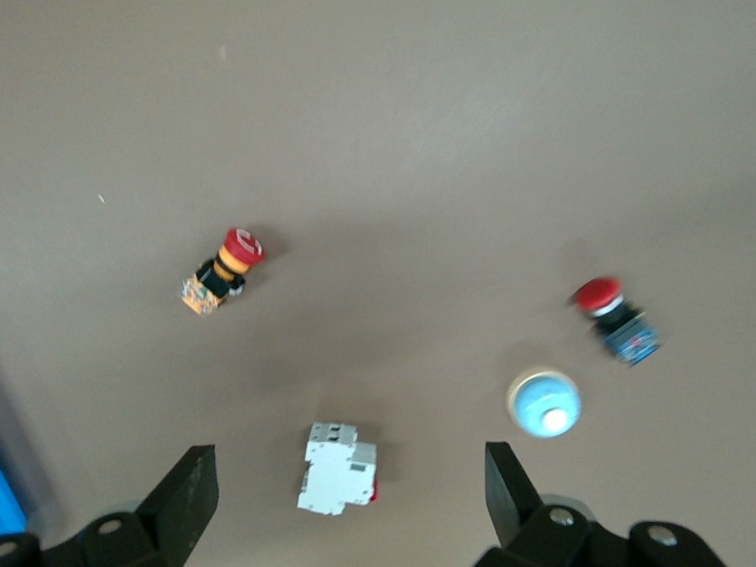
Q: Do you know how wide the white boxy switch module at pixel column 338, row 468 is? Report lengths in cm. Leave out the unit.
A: 6.4
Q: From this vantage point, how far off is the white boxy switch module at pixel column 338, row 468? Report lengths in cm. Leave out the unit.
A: 42.6
